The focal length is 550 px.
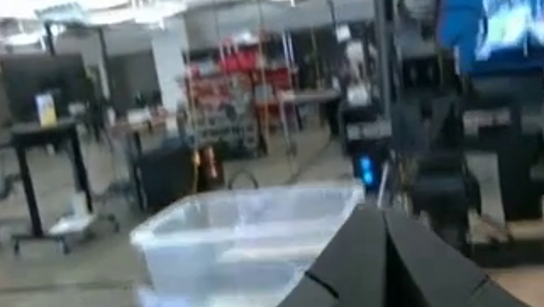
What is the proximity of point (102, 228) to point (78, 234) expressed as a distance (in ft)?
0.46

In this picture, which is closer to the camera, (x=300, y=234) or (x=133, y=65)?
(x=300, y=234)

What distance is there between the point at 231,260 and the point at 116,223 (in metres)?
3.07

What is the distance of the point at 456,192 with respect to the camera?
0.71 meters

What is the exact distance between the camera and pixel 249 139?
4579 mm

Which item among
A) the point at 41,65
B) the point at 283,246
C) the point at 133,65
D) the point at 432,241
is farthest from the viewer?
the point at 133,65

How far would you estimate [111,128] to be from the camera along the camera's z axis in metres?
4.55

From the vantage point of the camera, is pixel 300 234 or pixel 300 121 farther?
pixel 300 121

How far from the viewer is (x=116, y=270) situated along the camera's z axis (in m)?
2.89

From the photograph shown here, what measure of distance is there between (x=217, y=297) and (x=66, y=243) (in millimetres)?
3019

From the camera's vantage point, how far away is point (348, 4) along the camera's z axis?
173.21 inches

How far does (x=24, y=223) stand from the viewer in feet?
12.80

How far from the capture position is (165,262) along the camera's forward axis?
666mm

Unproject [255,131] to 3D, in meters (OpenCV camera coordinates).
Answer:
(-0.128, -0.184, 4.565)

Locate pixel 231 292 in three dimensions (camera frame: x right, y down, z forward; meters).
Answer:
(-0.046, 0.163, 0.660)

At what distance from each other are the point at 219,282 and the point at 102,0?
436.8 cm

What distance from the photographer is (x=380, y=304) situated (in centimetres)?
6.9

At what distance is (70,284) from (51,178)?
1743mm

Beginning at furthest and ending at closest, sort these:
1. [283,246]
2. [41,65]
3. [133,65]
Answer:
[133,65] > [41,65] > [283,246]

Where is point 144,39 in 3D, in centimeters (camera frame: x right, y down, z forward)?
(-104.4, -94.8, 466.6)

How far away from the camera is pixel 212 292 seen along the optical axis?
2.193 feet

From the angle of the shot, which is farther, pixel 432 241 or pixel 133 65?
pixel 133 65

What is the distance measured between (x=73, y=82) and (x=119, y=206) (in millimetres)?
1123
